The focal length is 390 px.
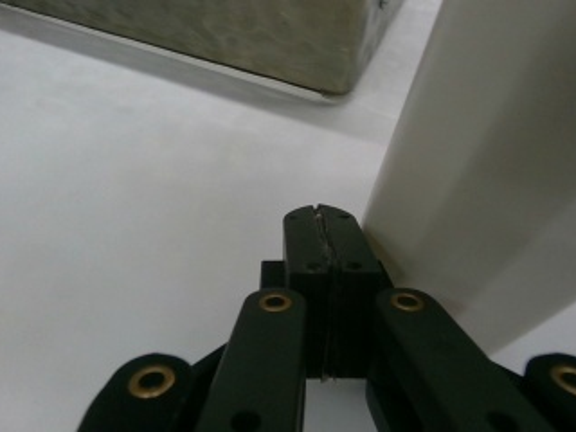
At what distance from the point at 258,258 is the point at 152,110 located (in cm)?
10.0

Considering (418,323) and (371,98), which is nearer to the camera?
(418,323)

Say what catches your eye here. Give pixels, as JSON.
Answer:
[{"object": "grey mesh basket", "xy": [261, 36]}]

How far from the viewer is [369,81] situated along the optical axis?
0.687 ft

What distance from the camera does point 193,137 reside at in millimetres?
185

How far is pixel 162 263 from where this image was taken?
14.9 centimetres

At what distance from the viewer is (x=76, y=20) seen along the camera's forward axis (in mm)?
231

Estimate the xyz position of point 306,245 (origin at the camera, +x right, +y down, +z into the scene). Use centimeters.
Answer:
(0.4, 0.7, 9.1)

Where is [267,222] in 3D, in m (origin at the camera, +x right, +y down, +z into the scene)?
(-0.009, 0.003, 0.160)

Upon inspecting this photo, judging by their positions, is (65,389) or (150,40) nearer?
(65,389)

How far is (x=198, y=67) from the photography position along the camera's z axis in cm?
21.5

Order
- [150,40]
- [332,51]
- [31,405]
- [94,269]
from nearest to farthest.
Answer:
[31,405]
[94,269]
[332,51]
[150,40]

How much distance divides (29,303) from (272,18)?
0.152m

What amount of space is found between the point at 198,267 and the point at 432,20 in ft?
0.694

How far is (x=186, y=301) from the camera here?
141mm

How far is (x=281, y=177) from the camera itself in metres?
0.173

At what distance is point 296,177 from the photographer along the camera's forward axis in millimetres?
173

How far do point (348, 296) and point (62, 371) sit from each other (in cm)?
10.4
